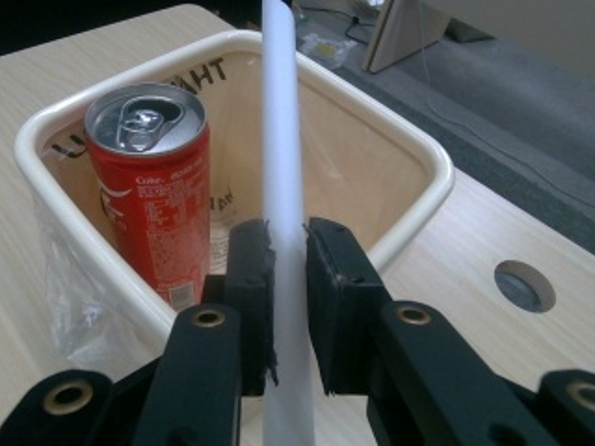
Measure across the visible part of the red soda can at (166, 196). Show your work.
Actual span ≈ 5.2 cm
Edge pixels: (101, 196), (209, 196)
Span in the image = 209 − 101 = 108 px
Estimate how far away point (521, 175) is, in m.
1.341
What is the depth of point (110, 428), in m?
0.056
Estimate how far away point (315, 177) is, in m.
0.262
